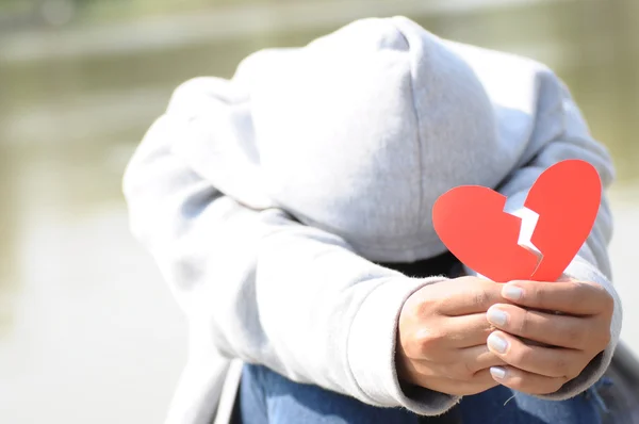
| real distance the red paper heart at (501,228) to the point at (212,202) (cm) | 43 |
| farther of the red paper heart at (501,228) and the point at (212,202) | point at (212,202) |
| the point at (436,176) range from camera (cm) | 151 |
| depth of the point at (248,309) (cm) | 151 |
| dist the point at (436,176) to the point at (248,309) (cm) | 20 |
